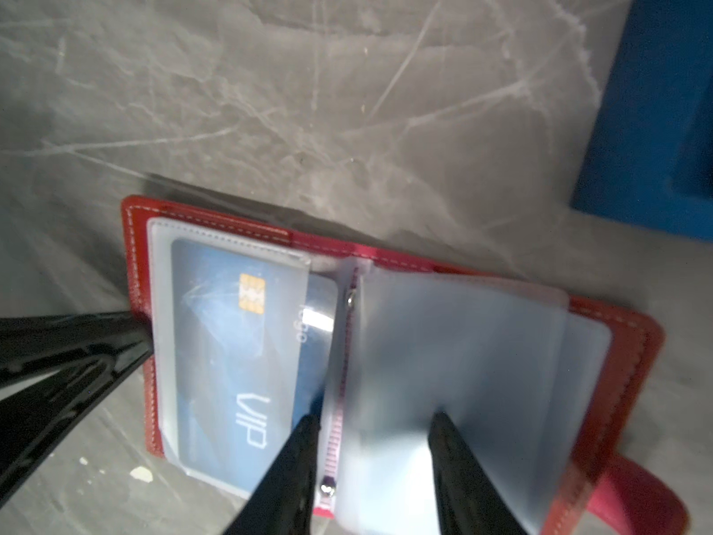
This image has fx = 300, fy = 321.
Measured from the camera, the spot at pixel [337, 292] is 0.091 metres away.
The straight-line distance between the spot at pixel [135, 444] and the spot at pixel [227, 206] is 0.119 metres.
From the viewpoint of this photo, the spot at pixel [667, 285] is 0.073 metres away.
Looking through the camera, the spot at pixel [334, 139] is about 0.082 metres away.
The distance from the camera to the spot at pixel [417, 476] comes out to 0.097 metres.
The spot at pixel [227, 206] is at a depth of 0.095 metres.
